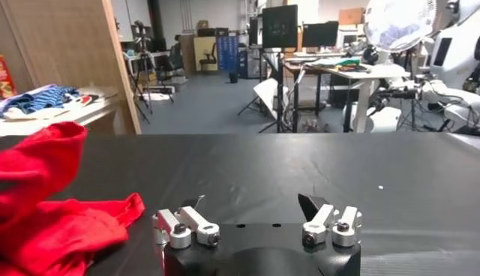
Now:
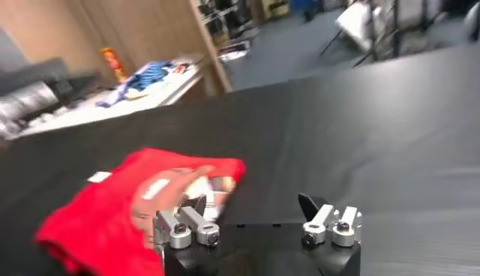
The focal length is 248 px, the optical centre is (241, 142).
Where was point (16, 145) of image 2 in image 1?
out of view
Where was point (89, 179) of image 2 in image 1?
out of view
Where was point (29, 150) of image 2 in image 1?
out of view
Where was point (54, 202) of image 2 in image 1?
out of view
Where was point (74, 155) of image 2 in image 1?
out of view
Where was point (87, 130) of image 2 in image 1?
out of view
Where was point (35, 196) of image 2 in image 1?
out of view
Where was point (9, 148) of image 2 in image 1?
out of view
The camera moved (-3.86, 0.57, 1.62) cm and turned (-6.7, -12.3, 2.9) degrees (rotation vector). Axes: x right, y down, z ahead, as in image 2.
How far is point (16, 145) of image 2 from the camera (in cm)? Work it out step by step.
Match in image 1: out of view, so can't triangulate
Estimated depth ≈ 72.8 cm
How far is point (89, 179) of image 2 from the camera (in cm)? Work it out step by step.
Match in image 1: out of view, so can't triangulate
Estimated depth ≈ 47.0 cm
